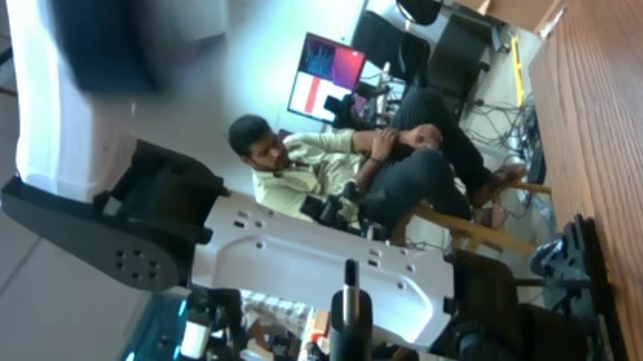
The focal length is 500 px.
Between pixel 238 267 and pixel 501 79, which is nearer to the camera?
pixel 238 267

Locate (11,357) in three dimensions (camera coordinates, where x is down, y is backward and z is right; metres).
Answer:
(1.182, -3.435, -2.056)

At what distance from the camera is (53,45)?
28.6cm

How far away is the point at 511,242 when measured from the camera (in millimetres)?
1851

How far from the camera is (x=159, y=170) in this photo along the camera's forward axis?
14.78 inches

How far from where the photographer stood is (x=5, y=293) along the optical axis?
3.468 metres

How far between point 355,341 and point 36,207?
31.5cm

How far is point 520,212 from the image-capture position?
2.245m

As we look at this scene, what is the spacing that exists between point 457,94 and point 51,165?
341.8cm

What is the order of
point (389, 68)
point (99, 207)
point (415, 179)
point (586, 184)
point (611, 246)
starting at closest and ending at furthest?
point (99, 207) → point (611, 246) → point (586, 184) → point (415, 179) → point (389, 68)

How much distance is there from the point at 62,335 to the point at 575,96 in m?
3.967

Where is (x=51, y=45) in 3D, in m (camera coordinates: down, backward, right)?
(-0.073, -0.287, -0.145)

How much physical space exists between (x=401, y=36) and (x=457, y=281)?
326.7 cm

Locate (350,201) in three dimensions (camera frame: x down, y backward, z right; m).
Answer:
(0.071, -1.681, 0.103)

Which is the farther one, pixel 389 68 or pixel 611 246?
pixel 389 68

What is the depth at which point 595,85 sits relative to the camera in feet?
1.916

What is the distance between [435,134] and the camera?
177.7 cm

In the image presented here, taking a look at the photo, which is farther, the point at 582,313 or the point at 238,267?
the point at 582,313

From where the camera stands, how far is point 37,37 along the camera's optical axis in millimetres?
284

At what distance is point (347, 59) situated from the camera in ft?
8.749

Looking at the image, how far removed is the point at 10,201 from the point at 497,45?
3.506 metres

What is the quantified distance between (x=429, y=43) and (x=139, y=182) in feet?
11.049

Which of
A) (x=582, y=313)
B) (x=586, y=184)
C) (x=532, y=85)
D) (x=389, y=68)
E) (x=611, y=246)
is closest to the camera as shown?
(x=582, y=313)
